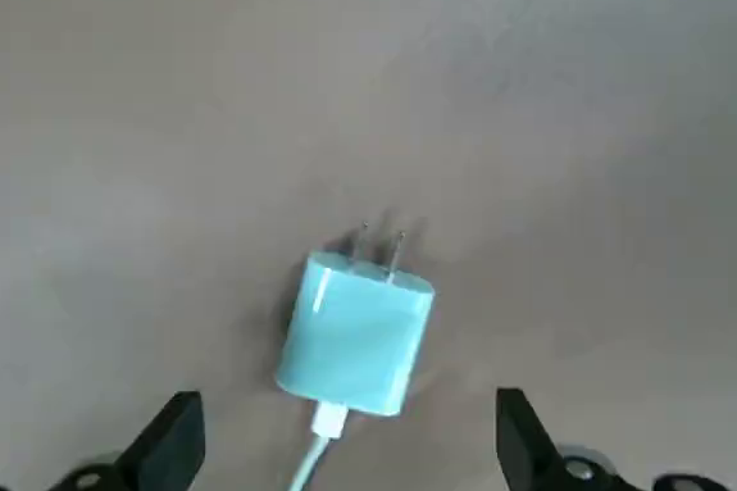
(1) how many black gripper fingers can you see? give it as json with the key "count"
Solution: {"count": 2}
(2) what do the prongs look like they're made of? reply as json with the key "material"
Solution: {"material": "metal"}
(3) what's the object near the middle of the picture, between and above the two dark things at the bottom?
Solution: a plug-in charger with a cable
(4) Say how the jaws should travel, in their own frame, to arrive at the white Apple phone charger seen at (354, 330).
Solution: 0.000 meters to the right, 0.019 meters up and 0.003 meters forward.
